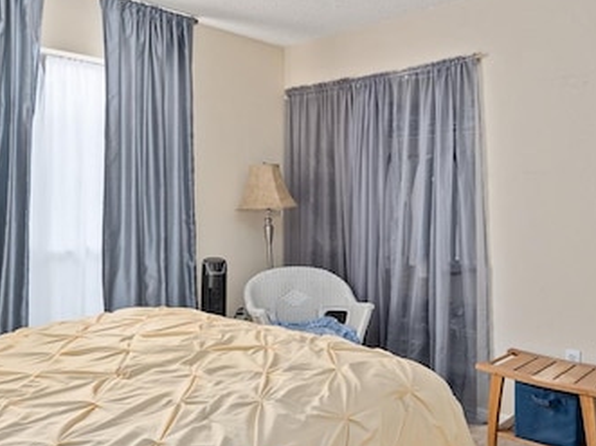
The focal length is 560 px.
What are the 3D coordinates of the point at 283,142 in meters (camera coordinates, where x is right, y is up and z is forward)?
(-0.11, 0.64, 4.47)

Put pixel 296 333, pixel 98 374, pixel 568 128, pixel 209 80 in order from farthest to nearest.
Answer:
pixel 209 80, pixel 568 128, pixel 296 333, pixel 98 374

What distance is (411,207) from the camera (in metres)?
3.66

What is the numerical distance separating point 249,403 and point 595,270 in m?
2.23

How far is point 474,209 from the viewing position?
3351mm

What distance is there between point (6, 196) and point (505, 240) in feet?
8.93

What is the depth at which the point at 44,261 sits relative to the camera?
10.6 feet

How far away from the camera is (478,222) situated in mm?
3333

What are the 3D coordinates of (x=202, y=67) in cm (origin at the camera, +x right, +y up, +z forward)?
(-66, 108, 393)

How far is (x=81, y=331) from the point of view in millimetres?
2256

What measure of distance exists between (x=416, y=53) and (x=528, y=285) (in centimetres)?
164

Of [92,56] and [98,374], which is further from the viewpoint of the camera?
[92,56]

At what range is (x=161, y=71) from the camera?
3.60 m

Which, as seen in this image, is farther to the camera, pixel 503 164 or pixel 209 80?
pixel 209 80

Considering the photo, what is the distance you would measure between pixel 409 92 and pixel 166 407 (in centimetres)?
277

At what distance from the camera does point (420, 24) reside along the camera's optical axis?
12.0 feet

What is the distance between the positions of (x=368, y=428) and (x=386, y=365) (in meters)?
0.33

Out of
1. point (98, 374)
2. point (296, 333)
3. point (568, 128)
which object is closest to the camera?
point (98, 374)

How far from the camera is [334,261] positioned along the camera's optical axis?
4139 mm

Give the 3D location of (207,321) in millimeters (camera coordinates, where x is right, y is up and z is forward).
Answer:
(-379, -417, 2419)

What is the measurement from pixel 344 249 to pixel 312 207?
432 mm

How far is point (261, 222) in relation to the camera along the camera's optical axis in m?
4.35

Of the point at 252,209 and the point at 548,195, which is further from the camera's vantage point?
the point at 252,209
